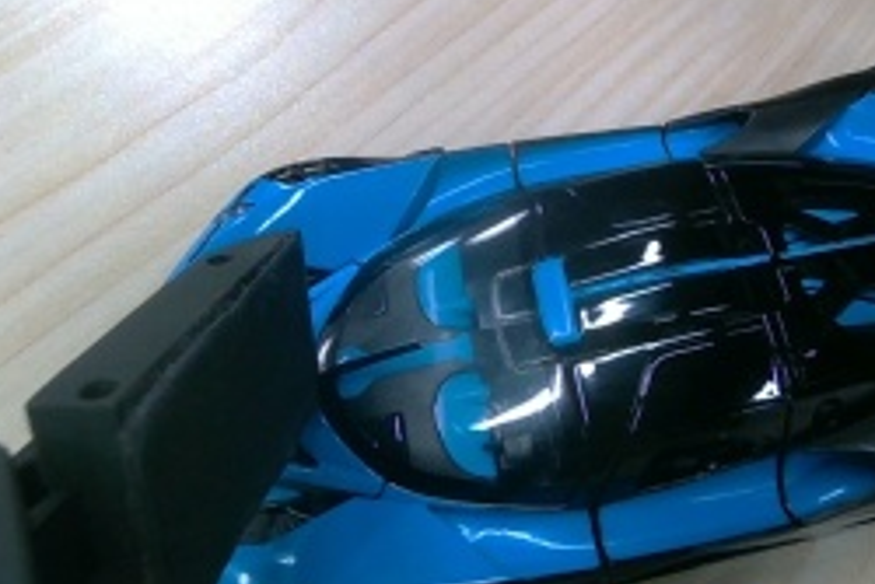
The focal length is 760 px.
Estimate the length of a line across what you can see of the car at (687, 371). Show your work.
Actual size ≈ 6.2 cm
Opposite edges: (636, 131), (726, 555)
Apparent size = √((726 − 636)² + (555 − 131)²) = 433 px
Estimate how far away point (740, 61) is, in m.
0.160
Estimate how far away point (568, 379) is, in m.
0.092
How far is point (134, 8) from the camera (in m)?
0.160
